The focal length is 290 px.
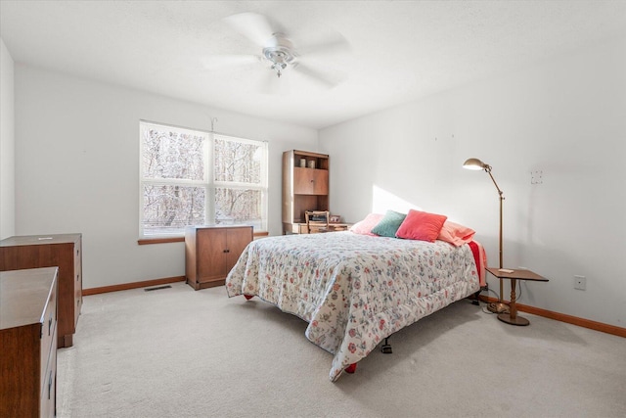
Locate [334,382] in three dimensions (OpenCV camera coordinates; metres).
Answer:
(0.13, 1.04, 1.73)

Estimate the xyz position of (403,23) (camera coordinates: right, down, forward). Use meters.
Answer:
(0.70, -1.44, 2.24)

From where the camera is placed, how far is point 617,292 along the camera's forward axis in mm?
2432

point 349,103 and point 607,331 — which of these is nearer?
point 607,331

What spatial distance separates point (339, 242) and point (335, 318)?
39.6 inches

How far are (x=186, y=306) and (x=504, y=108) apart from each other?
3957mm

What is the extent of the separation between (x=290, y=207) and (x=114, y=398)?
136 inches

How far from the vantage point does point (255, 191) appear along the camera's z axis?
4.73m

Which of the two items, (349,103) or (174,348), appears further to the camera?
(349,103)

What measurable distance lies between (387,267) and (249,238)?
243 cm

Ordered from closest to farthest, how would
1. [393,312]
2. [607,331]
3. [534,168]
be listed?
[393,312], [607,331], [534,168]

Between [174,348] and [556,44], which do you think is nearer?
[174,348]

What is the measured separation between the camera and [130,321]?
259 cm

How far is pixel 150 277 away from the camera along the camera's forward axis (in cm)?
373

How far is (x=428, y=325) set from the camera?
2555 mm

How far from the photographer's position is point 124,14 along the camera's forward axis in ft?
7.10

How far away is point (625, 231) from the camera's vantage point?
2393mm

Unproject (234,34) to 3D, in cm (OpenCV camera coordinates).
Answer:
(-65, -144, 240)

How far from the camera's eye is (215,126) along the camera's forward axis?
424 cm

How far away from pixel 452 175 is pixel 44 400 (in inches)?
148

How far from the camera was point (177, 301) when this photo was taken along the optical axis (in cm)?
316

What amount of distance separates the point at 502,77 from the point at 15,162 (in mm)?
5160

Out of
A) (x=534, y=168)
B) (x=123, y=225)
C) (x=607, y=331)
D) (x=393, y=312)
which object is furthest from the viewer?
(x=123, y=225)
